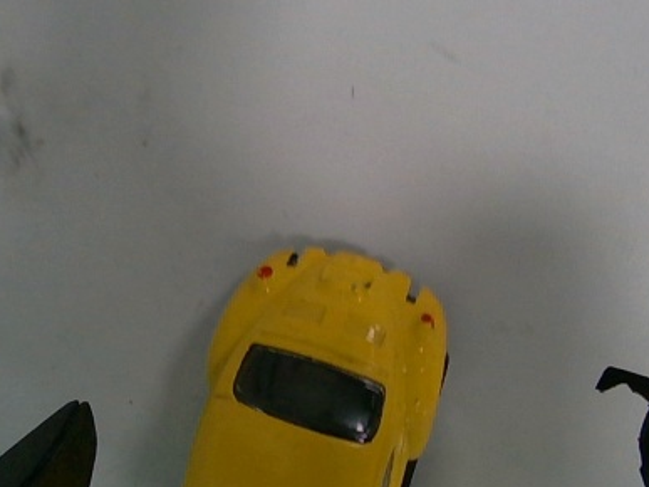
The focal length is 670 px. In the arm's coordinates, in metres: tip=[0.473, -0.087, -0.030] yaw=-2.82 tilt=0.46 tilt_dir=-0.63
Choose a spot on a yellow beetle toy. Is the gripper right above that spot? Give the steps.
Yellow beetle toy: at (302, 482)
Where the gripper would land: (366, 378)
Gap right in the picture ≈ -0.009 m
Gap up in the picture ≈ -0.017 m
Picture right, in the arm's axes = (cos(yaw), sin(yaw)) = (cos(-2.82), sin(-2.82)) = (-0.949, -0.316)
Picture up, in the arm's axes = (-sin(yaw), cos(yaw)) = (0.316, -0.949)
Move = gap right · picture right + gap up · picture up = -0.009 · (-0.949, -0.316) + (-0.017) · (0.316, -0.949) = (0.003, 0.019) m
New position = tip + move = (0.473, -0.087) + (0.003, 0.019) = (0.476, -0.068) m
Length of the move = √(0.003² + 0.019²) = 0.019 m
Lined up (within 0.02 m)? 0.019 < 0.02, so yes
